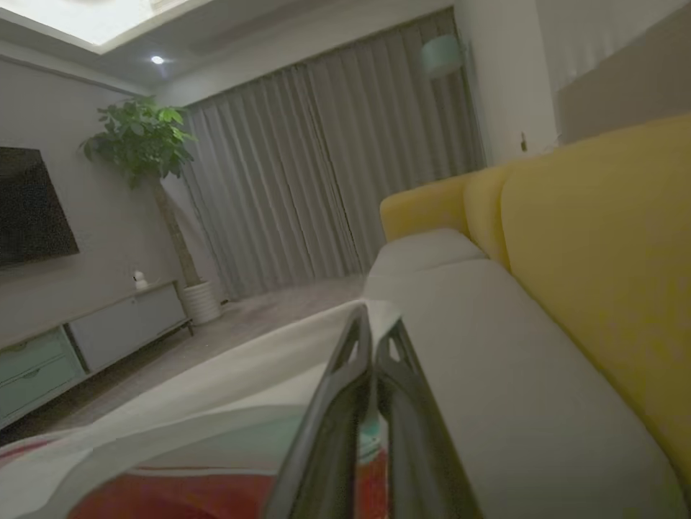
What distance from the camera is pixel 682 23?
649 millimetres

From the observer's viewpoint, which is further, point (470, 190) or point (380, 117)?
point (380, 117)

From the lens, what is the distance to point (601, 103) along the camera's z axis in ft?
3.39

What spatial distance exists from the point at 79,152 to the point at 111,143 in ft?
0.82

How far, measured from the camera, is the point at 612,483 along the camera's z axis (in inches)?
13.40

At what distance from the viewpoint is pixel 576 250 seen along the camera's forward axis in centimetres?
62.0

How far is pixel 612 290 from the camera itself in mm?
503

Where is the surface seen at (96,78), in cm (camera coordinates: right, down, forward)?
(-205.7, -149.8, 313.0)

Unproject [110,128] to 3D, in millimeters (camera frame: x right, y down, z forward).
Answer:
(-1863, -1034, 2991)

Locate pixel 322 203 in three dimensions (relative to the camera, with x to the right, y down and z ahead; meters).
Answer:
(-0.221, -0.551, 3.627)

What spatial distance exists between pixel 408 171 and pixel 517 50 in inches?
68.30

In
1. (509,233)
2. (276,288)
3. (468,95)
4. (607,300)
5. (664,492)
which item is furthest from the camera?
(276,288)

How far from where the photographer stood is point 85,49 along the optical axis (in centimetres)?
283.4

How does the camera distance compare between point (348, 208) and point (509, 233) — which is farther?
point (348, 208)

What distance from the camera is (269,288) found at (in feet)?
12.91

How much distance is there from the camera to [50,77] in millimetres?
2711

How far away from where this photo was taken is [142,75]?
3.56 m

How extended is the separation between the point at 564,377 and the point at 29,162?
3.06m

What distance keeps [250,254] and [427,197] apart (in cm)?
215.5

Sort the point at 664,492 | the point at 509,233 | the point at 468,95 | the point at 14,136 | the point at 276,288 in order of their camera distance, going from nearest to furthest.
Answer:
the point at 664,492 < the point at 509,233 < the point at 14,136 < the point at 468,95 < the point at 276,288

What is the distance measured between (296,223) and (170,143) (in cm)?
128.0

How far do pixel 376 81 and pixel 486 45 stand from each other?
1.27 meters

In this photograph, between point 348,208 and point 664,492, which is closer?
point 664,492
